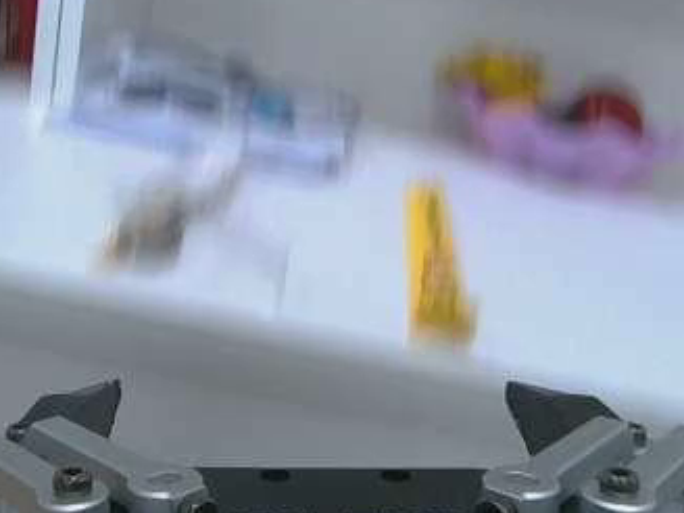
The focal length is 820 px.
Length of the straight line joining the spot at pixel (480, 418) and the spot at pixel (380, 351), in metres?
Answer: 0.058
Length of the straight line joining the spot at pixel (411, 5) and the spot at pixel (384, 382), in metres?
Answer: 0.543
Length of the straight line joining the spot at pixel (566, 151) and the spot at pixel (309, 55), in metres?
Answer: 0.300
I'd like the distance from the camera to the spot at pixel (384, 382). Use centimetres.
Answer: 38.8
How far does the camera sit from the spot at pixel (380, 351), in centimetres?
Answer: 38.5
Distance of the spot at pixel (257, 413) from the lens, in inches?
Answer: 15.6
